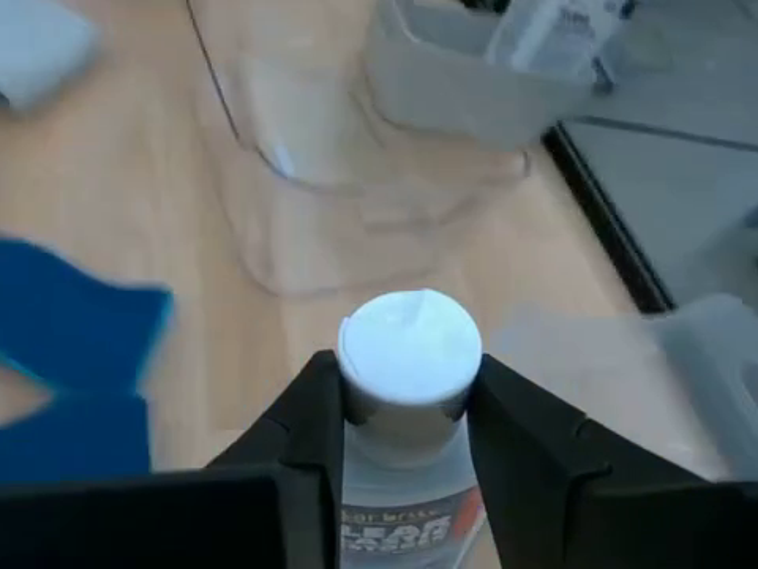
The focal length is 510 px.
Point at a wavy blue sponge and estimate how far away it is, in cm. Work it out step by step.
Position in the image: (18, 308)
Endpoints: (24, 372), (52, 253)
Size in pixels = √((52 - 24)² + (372 - 253)²) = 122 px
Actual size ≈ 6.4 cm
Distance = focal length · actual size / size in pixels = 510 · 6.4 / 122 = 26.8 cm
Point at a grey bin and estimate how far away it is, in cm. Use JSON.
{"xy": [442, 92], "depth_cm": 44.2}
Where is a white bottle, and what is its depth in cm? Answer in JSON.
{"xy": [411, 345], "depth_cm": 9.9}
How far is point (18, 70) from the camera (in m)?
0.336
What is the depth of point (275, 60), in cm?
47.2
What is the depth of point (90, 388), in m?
0.248
